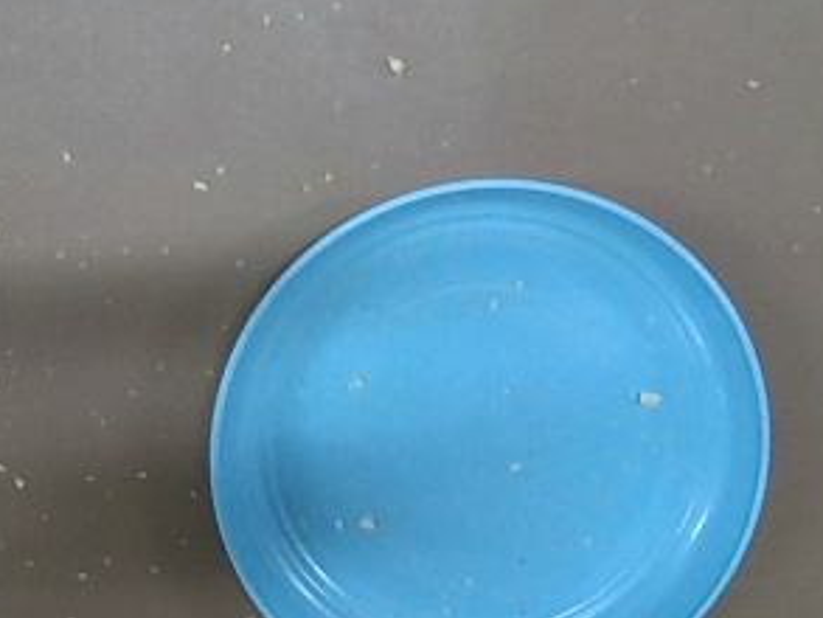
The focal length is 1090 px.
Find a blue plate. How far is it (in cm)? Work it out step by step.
Pixel: (487, 445)
Opposite edges: (212, 449), (771, 449)
Apparent size = 771 - 212 = 559 px
Physical size: about 19.9 cm
Distance from the camera = focal length * physical size / apparent size = 1090 * 19.9 / 559 = 38.8 cm
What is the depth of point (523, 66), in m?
0.389
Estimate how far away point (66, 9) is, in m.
0.380
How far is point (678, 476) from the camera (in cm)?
40.3
